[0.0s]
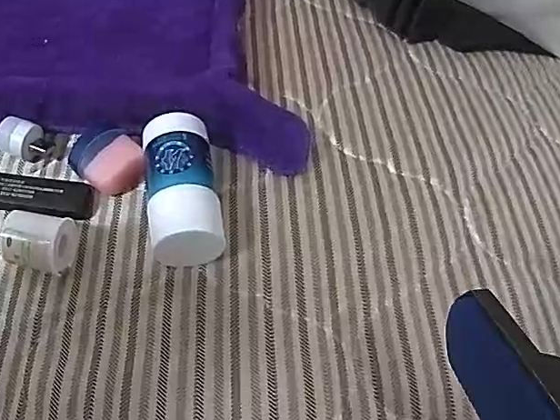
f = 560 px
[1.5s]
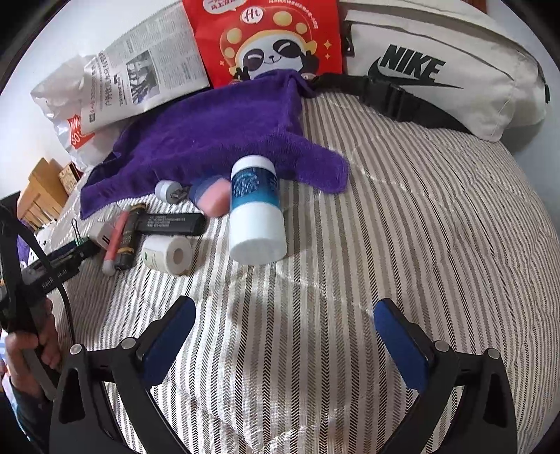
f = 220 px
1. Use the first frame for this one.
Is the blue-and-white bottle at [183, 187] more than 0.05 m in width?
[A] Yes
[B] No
[B] No
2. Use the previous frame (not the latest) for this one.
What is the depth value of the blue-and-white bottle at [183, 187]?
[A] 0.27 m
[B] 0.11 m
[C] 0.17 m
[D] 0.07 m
[A] 0.27 m
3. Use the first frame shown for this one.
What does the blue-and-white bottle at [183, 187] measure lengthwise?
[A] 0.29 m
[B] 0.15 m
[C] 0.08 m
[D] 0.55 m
[C] 0.08 m
